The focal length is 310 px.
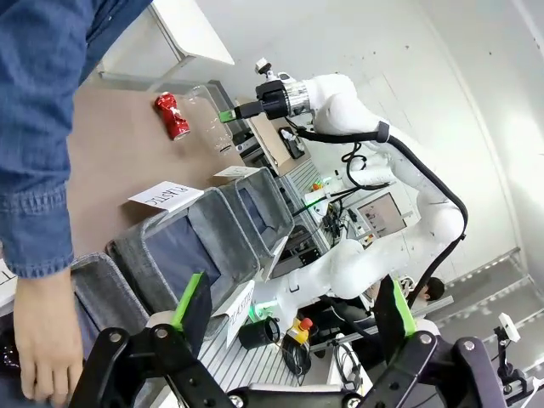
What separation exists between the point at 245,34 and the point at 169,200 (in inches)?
117.53

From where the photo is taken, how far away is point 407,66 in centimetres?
274.4

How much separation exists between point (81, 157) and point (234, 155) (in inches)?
26.06

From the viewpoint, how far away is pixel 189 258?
660 mm

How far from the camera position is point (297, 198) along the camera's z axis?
2088mm

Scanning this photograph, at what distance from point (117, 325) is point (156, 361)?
1.312ft

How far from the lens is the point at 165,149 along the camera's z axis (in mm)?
788

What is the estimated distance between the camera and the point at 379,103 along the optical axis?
9.719ft

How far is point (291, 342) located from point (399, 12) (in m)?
3.289

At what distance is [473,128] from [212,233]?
311.2cm

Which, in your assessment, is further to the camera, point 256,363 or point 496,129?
point 496,129

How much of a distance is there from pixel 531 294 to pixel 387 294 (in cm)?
336.3

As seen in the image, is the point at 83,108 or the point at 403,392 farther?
the point at 83,108

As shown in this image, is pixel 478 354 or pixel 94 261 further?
pixel 94 261

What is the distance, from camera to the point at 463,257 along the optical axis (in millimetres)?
3105

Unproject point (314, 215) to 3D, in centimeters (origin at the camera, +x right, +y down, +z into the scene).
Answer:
(25.1, -3.2, 213.3)

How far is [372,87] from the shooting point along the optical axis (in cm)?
293.0

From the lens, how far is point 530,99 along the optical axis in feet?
5.802

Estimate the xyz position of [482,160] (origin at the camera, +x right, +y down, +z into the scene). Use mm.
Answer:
(2182, -639, 2740)

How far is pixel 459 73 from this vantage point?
2.596 metres

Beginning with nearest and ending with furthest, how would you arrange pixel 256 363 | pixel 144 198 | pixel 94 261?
1. pixel 94 261
2. pixel 144 198
3. pixel 256 363

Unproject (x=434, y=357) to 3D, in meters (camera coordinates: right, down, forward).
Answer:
(0.056, 0.049, 0.092)

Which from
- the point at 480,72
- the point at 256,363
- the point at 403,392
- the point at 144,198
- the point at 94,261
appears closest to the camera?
the point at 403,392
